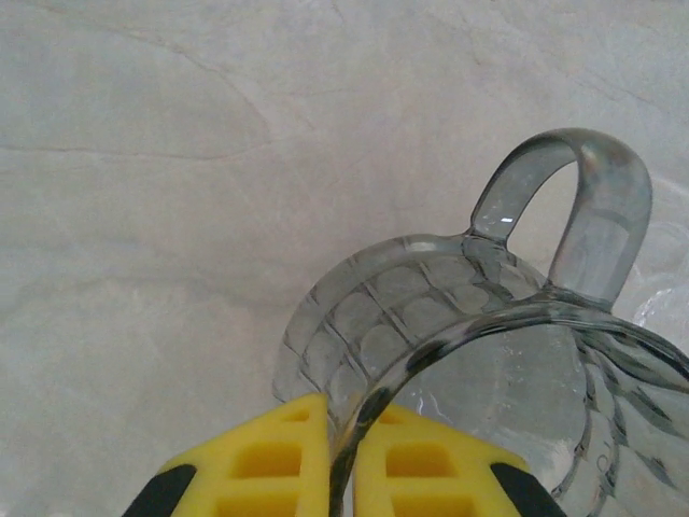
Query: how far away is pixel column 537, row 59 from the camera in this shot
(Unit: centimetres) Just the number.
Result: 19.2
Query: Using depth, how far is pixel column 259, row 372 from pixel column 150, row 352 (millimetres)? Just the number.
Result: 39
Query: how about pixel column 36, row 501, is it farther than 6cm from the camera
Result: Yes.
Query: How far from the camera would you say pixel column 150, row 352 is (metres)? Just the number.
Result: 0.148
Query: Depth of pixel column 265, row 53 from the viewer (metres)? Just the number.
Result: 0.160
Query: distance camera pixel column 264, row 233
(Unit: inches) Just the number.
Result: 6.3
